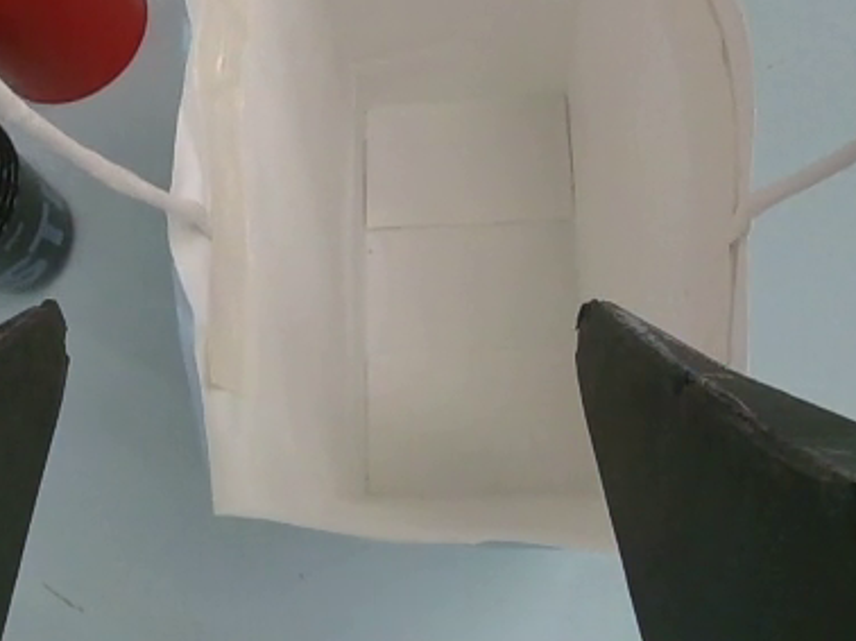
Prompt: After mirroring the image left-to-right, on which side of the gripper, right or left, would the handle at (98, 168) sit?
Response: right

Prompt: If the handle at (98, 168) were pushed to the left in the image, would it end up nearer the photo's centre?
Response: no

